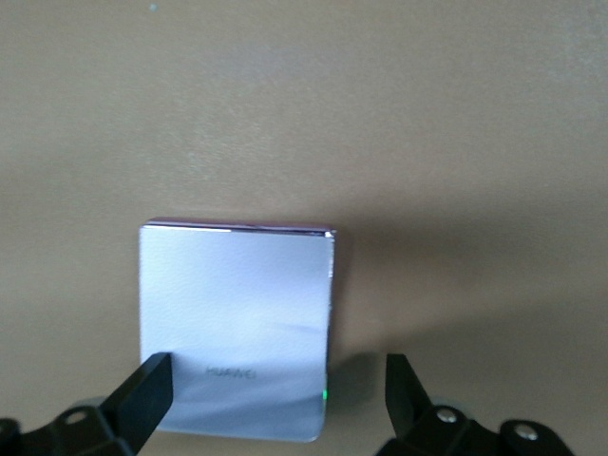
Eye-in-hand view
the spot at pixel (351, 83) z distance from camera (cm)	14.4
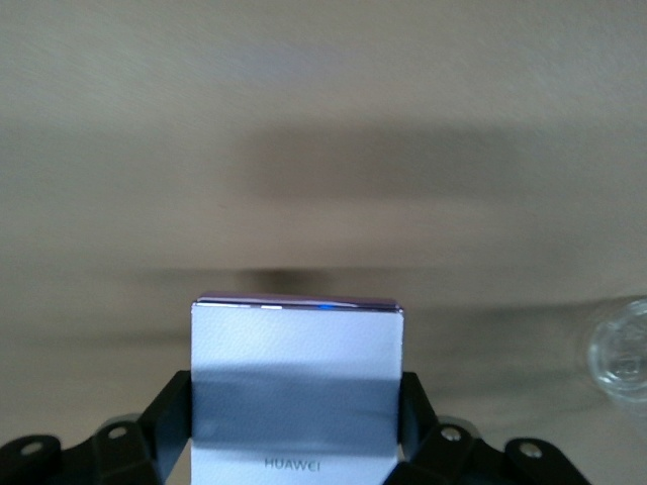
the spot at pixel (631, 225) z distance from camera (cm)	18.3
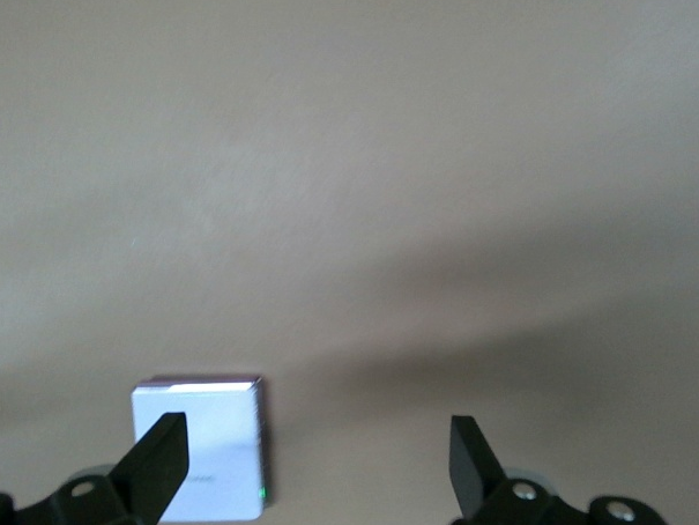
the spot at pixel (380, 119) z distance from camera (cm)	25.0
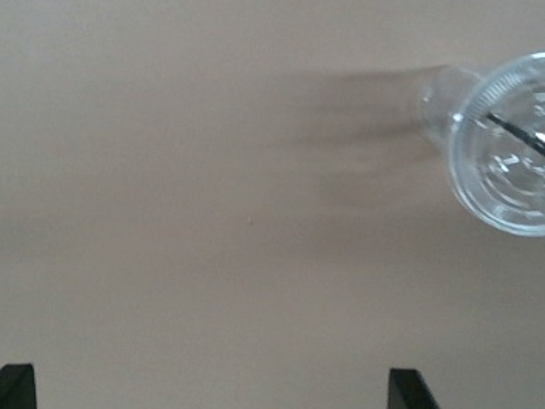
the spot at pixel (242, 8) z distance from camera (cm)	42.0
